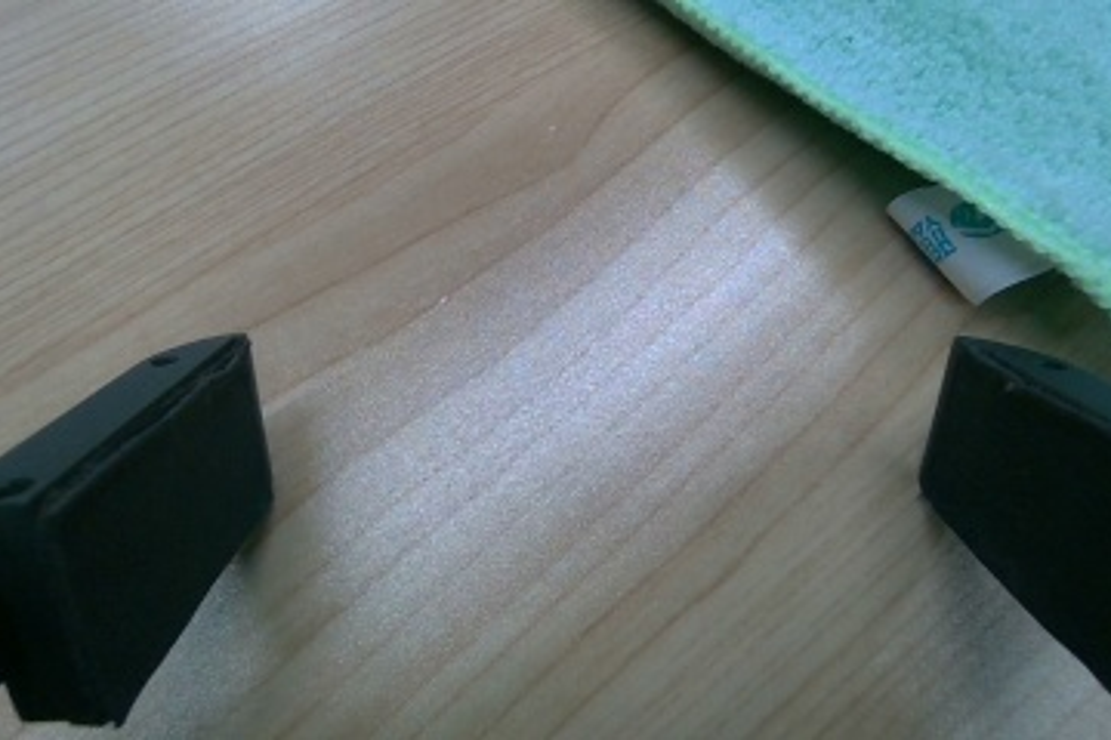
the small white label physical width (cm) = 1.1
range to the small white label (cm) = 10.7
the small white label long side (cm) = 2.3
